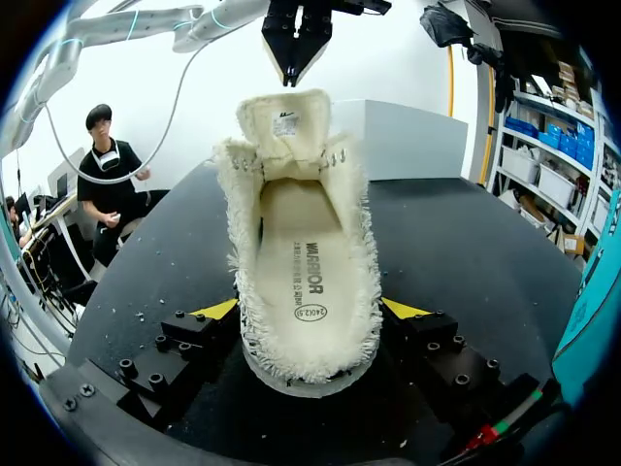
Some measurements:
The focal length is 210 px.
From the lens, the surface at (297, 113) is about 153mm away.
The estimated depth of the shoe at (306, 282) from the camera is 122mm.
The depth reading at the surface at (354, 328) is 81mm.
